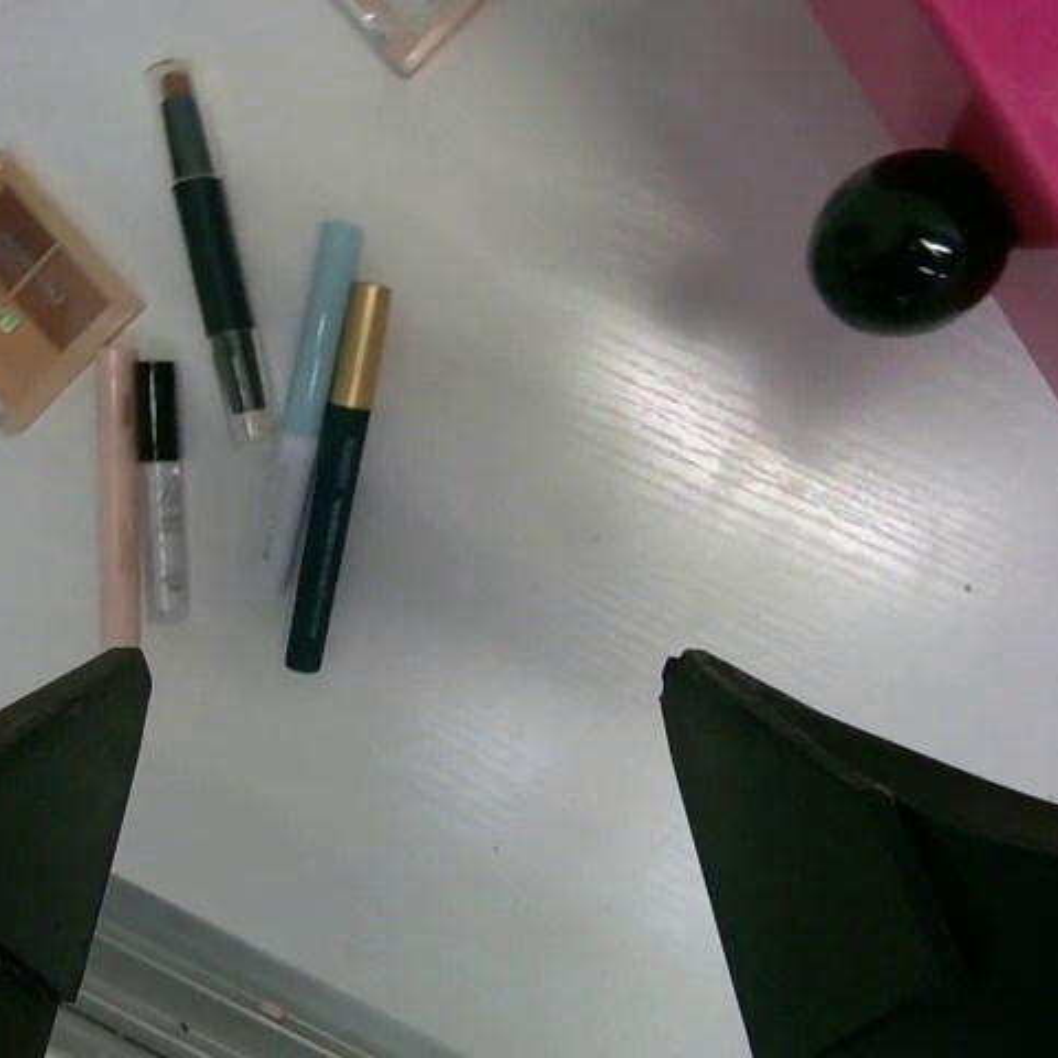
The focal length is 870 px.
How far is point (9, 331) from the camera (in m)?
0.30
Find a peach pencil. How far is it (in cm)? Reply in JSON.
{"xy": [117, 497], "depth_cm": 30.1}
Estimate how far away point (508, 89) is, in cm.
26.8
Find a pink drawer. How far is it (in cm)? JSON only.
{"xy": [1021, 89], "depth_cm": 15.2}
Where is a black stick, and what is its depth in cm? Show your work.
Pixel: (210, 232)
Edge pixels: (168, 62), (255, 438)
Apparent size = sqrt((255 - 168)^2 + (438 - 62)^2) = 386 px
Physical size ≈ 12.4 cm
Distance = focal length * physical size / apparent size = 870 * 12.4 / 386 = 27.9 cm
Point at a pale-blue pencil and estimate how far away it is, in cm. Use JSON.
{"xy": [311, 386], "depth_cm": 28.3}
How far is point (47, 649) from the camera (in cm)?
32.1
